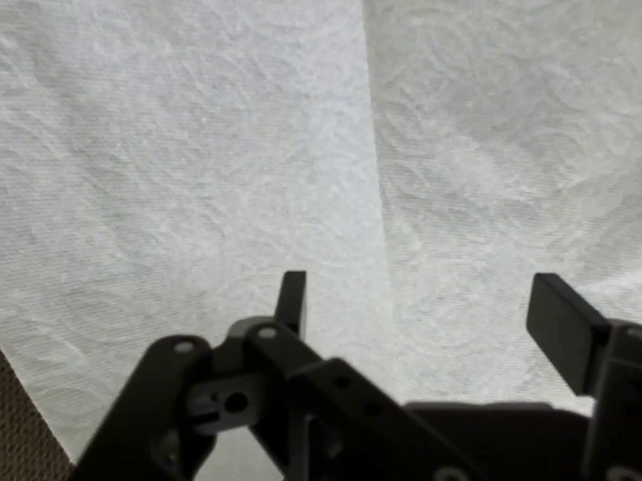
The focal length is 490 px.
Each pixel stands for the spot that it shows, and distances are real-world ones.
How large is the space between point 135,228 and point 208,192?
0.034 m

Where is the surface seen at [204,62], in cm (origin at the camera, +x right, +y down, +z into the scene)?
(-4.5, -6.9, 19.2)

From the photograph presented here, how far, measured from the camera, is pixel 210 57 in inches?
7.54

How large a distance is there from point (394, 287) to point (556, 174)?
91 millimetres

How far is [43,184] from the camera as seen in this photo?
0.618ft

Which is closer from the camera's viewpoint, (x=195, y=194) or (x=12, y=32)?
(x=12, y=32)

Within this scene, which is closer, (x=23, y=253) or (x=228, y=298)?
(x=23, y=253)

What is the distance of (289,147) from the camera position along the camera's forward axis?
211 mm

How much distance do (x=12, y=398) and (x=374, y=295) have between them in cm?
16.6

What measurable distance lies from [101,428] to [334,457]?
4.2 centimetres

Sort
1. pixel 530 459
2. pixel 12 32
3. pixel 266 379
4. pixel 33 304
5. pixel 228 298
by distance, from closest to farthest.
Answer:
1. pixel 530 459
2. pixel 266 379
3. pixel 12 32
4. pixel 33 304
5. pixel 228 298

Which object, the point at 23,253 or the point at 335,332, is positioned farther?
the point at 335,332

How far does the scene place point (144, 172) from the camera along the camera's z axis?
0.202m

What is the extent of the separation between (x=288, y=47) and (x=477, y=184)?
102mm

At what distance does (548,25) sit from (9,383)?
279 millimetres

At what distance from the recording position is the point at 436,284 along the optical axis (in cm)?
23.7

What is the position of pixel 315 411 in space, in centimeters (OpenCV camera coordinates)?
(-0.1, 3.1, 8.8)

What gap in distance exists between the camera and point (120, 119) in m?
0.192

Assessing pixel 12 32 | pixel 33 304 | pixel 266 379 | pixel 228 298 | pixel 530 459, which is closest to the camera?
pixel 530 459

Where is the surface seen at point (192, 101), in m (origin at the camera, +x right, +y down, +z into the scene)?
(-0.051, -0.055, 0.196)

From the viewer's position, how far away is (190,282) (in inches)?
8.87

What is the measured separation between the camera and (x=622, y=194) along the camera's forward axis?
232mm

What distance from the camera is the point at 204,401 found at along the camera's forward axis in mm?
110
